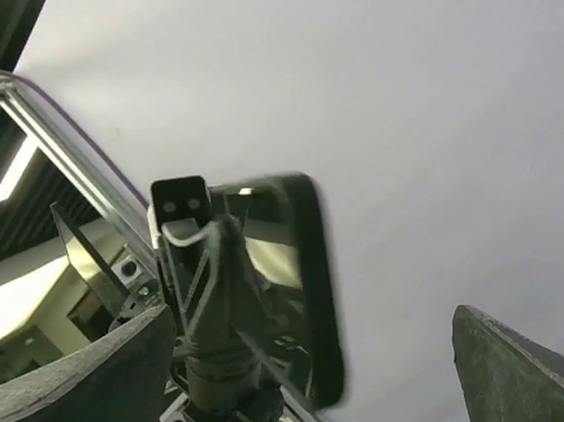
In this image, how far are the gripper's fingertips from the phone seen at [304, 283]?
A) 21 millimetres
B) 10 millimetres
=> B
